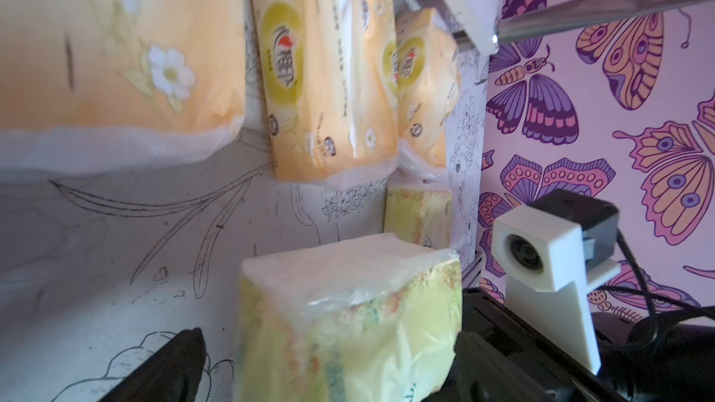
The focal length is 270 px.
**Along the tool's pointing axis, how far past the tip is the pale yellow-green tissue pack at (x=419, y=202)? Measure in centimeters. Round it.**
16 centimeters more.

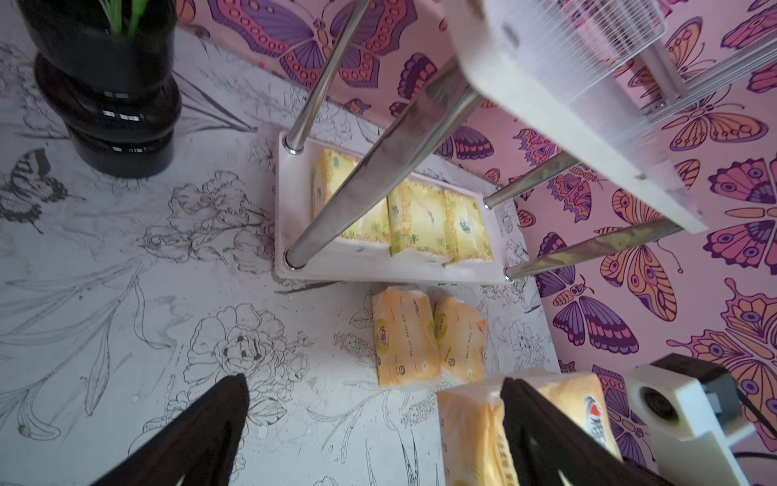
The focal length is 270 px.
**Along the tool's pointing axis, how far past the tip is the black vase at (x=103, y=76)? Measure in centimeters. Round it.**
18 centimeters more.

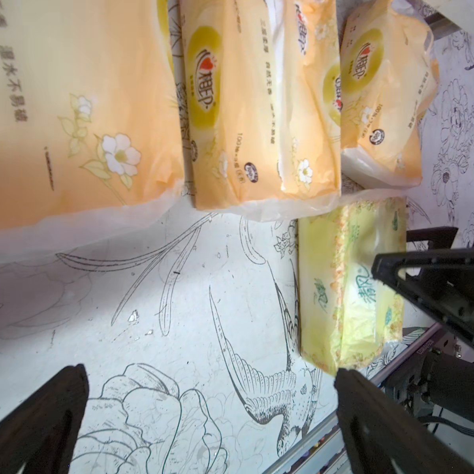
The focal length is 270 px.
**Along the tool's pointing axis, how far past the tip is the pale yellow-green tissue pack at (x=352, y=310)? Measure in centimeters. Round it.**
9 centimeters more.

